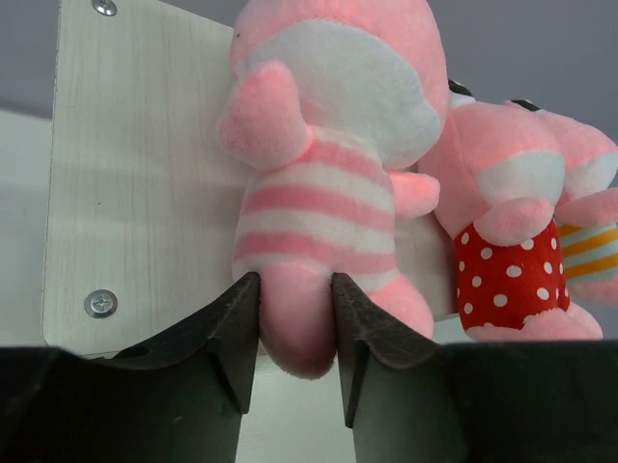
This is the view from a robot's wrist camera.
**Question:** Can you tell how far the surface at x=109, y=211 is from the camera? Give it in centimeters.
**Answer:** The surface at x=109, y=211 lies at roughly 16.3 cm from the camera.

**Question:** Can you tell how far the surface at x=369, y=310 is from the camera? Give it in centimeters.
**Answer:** The surface at x=369, y=310 lies at roughly 10.1 cm from the camera.

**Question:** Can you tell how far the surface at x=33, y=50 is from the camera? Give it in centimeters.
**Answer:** The surface at x=33, y=50 lies at roughly 40.4 cm from the camera.

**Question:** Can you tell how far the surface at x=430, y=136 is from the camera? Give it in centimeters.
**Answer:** The surface at x=430, y=136 lies at roughly 17.5 cm from the camera.

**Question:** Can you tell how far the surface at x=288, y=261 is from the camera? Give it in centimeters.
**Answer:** The surface at x=288, y=261 lies at roughly 14.1 cm from the camera.

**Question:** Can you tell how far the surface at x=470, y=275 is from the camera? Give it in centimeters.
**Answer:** The surface at x=470, y=275 lies at roughly 24.7 cm from the camera.

